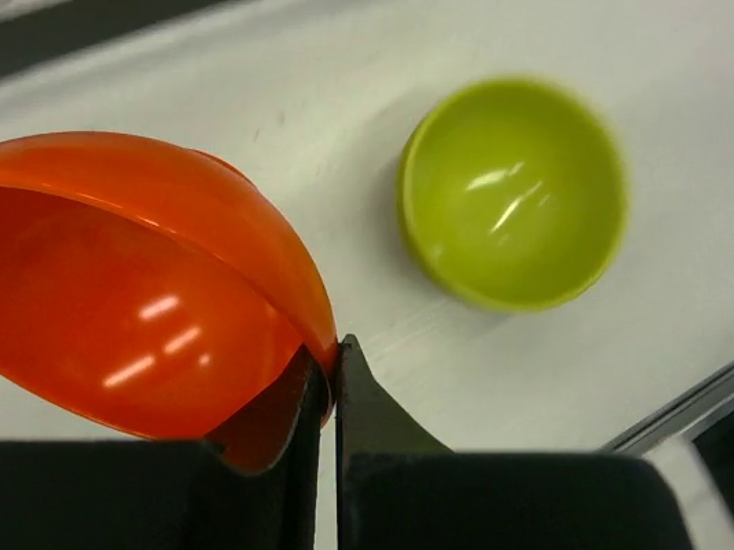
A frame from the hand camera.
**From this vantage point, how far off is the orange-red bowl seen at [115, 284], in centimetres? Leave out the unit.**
16.1

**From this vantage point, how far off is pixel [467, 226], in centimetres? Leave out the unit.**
28.8

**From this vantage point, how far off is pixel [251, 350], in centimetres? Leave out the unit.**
16.5

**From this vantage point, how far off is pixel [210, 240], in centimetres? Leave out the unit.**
10.0

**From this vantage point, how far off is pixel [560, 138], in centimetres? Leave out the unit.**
26.9

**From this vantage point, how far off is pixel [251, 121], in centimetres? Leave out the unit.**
28.7

